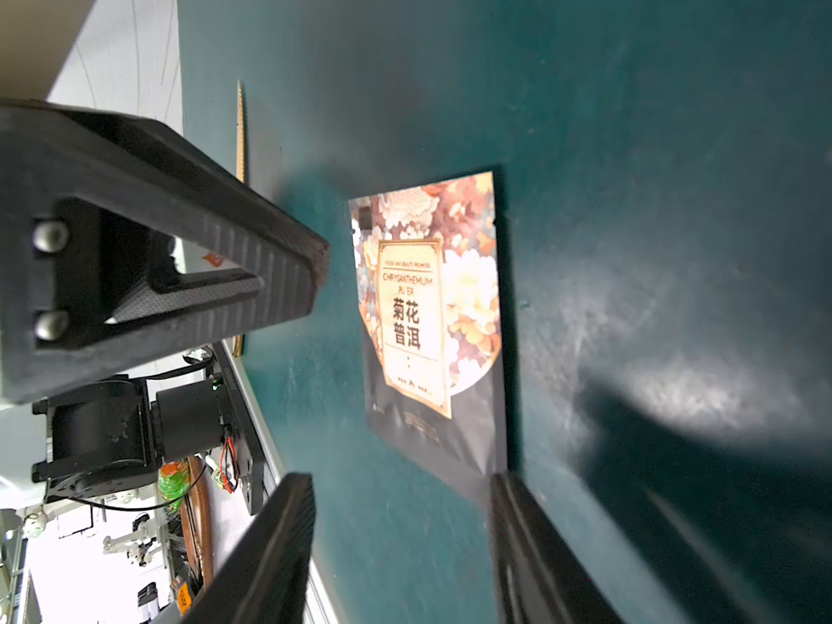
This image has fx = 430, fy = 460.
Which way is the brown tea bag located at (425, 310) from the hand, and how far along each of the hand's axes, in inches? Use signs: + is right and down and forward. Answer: 0, 0, 2
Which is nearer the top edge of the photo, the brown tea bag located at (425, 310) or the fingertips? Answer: the brown tea bag located at (425, 310)
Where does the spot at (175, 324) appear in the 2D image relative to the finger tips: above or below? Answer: above
